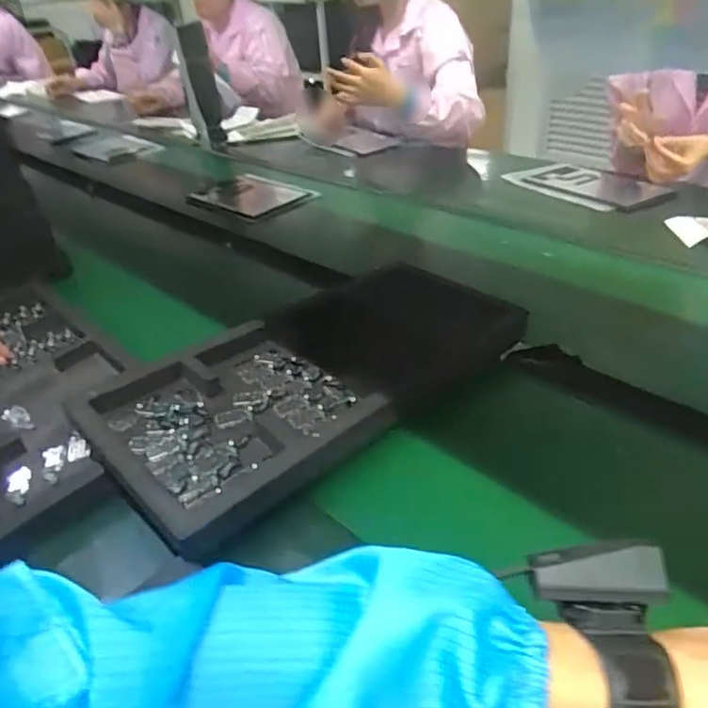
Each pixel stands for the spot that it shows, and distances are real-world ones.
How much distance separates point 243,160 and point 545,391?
3.568ft

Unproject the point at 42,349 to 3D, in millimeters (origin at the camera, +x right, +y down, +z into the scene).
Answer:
(-403, -5, 779)

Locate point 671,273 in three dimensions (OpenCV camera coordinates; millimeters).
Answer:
(458, -116, 868)

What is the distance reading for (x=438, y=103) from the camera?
1.267 metres

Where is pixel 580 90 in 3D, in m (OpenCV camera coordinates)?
(0.446, -0.518, 1.186)

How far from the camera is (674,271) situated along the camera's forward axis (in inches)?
34.02

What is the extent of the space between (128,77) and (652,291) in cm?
206.1

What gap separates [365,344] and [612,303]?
413 mm

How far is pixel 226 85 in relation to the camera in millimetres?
1687

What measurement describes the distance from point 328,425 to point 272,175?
0.891 m

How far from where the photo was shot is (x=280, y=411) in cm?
60.5

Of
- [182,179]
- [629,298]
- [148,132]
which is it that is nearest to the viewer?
[629,298]

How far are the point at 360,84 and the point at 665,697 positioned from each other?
112.4 cm

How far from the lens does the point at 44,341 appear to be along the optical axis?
796mm

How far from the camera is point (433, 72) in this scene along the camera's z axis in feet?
4.479

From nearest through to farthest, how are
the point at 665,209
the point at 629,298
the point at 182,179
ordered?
1. the point at 629,298
2. the point at 665,209
3. the point at 182,179

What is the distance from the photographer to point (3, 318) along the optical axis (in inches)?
33.21

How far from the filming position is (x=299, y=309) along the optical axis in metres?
0.741

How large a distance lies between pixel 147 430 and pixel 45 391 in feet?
0.698

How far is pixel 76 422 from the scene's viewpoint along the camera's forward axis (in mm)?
561

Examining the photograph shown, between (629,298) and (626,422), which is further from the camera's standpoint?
(629,298)

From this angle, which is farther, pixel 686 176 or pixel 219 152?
pixel 219 152

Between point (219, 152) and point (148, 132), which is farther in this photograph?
point (148, 132)
